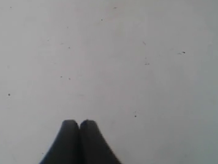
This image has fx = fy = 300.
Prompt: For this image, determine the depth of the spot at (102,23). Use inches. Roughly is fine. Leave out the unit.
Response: 11

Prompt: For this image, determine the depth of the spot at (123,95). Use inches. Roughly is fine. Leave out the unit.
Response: 10

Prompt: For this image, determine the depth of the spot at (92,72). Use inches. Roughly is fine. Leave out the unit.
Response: 10

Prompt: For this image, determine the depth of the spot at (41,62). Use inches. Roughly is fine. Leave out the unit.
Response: 10

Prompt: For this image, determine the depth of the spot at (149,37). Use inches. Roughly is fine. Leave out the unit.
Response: 11

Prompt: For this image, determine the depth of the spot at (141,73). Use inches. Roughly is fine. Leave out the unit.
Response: 10

